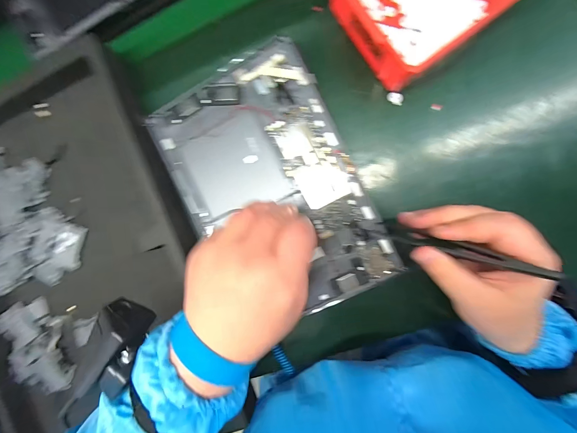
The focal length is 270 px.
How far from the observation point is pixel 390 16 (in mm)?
268

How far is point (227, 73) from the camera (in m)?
0.274

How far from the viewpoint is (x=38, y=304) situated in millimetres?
328

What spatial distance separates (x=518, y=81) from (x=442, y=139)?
0.087 meters

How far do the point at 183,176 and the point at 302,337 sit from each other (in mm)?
256

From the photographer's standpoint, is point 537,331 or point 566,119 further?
point 566,119

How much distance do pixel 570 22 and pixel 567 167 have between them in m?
0.135

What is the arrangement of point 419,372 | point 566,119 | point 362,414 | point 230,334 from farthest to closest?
point 566,119 > point 419,372 > point 362,414 > point 230,334

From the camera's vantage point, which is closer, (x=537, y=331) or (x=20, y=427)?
(x=537, y=331)

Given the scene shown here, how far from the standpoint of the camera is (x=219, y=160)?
0.286 metres

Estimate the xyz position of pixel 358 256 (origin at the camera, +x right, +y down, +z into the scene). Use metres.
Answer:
(0.069, 0.039, 0.269)

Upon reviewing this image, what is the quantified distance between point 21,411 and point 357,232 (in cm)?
44.6

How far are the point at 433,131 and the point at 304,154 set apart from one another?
0.441ft

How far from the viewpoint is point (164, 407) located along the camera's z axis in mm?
163

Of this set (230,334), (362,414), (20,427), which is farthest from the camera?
(20,427)

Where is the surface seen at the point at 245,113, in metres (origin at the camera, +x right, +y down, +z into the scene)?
(-0.043, -0.104, 0.275)

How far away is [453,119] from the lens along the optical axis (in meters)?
0.274

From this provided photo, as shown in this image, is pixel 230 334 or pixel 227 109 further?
pixel 227 109

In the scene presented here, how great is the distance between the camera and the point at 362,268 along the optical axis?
0.269 m

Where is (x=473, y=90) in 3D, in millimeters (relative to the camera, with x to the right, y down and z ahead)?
(183, -125, 270)

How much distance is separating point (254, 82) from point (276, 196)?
0.115 m

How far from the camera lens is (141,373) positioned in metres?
0.174

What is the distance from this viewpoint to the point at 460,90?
27.1 centimetres
